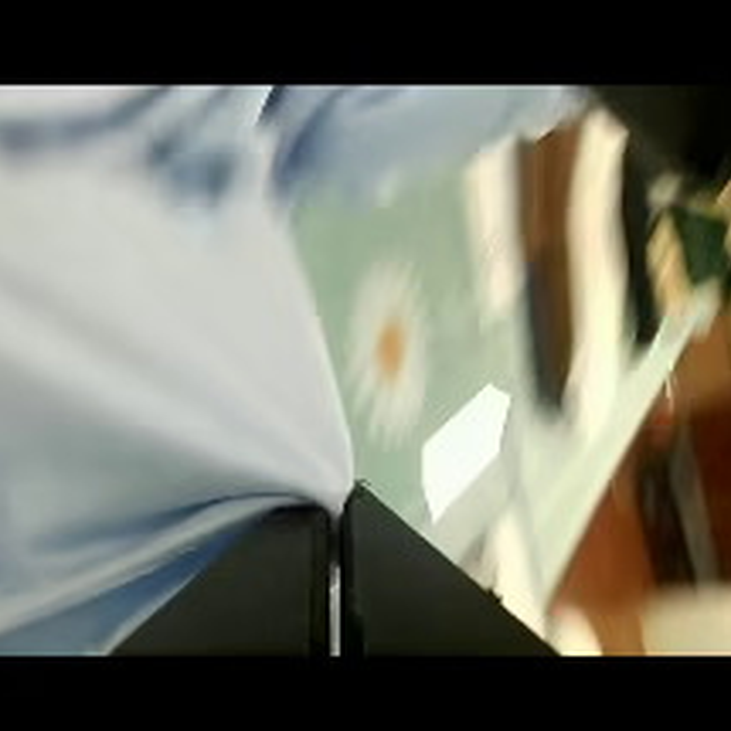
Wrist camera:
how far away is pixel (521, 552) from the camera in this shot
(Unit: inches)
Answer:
32.2
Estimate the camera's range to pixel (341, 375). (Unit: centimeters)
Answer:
58.3
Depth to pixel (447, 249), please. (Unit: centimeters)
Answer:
74.3
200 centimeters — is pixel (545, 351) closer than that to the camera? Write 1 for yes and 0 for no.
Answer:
1
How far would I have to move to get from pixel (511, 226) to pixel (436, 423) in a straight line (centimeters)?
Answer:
28.7
